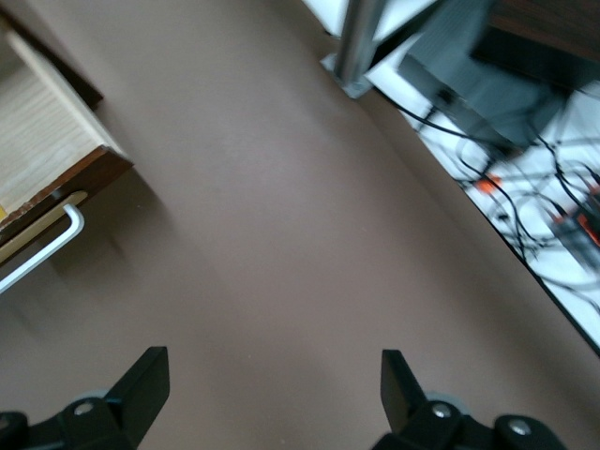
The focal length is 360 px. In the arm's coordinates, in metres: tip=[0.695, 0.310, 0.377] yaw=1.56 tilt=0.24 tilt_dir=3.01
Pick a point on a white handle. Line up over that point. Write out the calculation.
White handle: at (73, 213)
Spot straight below the gripper: (285, 298)
Error right in the image ≈ -0.234 m
Error up in the image ≈ 0.107 m
Image right, in the arm's axes = (cos(yaw), sin(yaw)) = (cos(1.56), sin(1.56)) = (0.011, 1.000)
Image up, in the arm's axes = (-sin(yaw), cos(yaw)) = (-1.000, 0.011)
Move = error right · image right + error up · image up = -0.234 · (0.011, 1.000) + 0.107 · (-1.000, 0.011) = (-0.110, -0.233) m
Goal = tip + move = (0.695, 0.310) + (-0.110, -0.233) = (0.585, 0.077) m
Distance to move = √((-0.110)² + (-0.233)²) = 0.258 m
Already lined up (within 0.02 m)? 0.258 ≥ 0.02, so no
